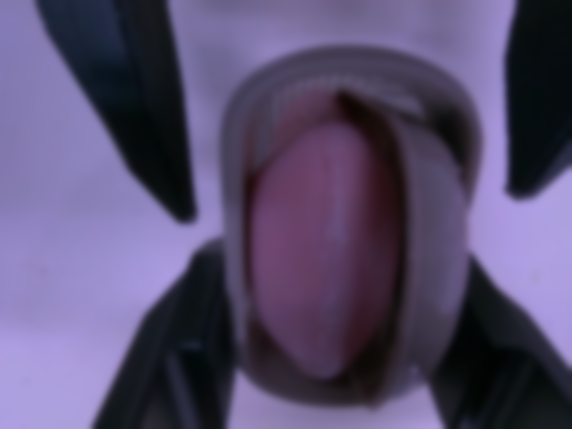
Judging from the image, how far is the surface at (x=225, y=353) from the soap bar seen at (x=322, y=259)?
0.028 m.
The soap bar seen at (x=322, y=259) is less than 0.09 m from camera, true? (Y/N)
Y.
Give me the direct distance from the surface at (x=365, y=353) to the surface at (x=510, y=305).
0.030 m.
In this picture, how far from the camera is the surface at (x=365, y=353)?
0.064 m.
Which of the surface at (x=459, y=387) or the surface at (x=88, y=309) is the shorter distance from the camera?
The surface at (x=459, y=387).
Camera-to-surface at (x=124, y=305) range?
0.132 m.
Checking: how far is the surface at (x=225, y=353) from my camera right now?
0.065 m.
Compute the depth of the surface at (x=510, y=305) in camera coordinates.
0.067 m.
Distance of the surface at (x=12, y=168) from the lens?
0.122 m.
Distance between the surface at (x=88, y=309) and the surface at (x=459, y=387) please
0.128 m.
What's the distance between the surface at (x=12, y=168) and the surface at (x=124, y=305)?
0.063 m.
